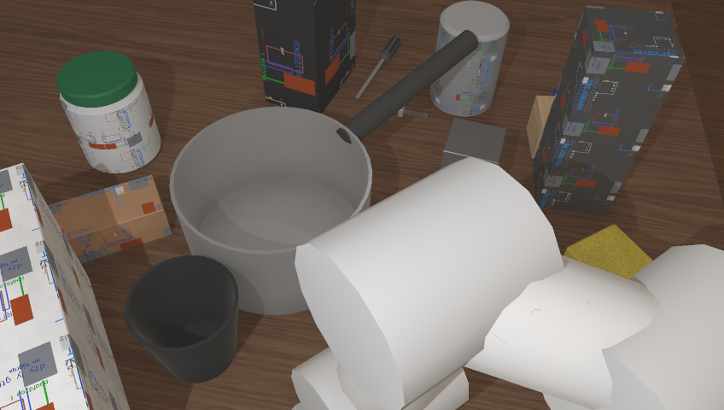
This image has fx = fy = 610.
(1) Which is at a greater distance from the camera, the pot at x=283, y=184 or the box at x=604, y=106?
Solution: The pot sits farther back.
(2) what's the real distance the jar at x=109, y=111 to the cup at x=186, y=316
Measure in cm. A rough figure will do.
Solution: It comes to 21 centimetres.
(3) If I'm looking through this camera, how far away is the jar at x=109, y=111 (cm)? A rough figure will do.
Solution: About 58 centimetres from the camera.
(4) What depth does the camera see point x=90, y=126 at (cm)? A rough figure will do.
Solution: Depth: 59 centimetres.
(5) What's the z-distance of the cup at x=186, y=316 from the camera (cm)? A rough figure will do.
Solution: I'd estimate 52 centimetres.
